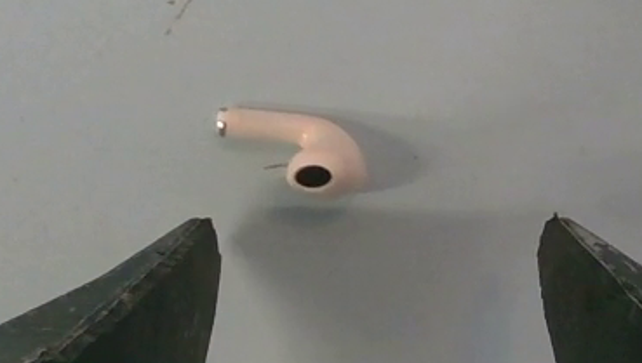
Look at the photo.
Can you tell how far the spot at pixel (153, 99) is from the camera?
~15.5 centimeters
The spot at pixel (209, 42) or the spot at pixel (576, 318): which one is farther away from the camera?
the spot at pixel (209, 42)
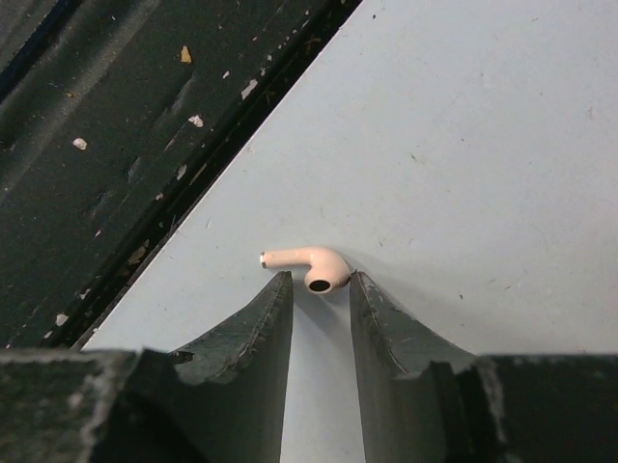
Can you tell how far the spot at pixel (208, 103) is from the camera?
~14.0 centimeters
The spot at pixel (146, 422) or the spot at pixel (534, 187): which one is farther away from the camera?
the spot at pixel (534, 187)
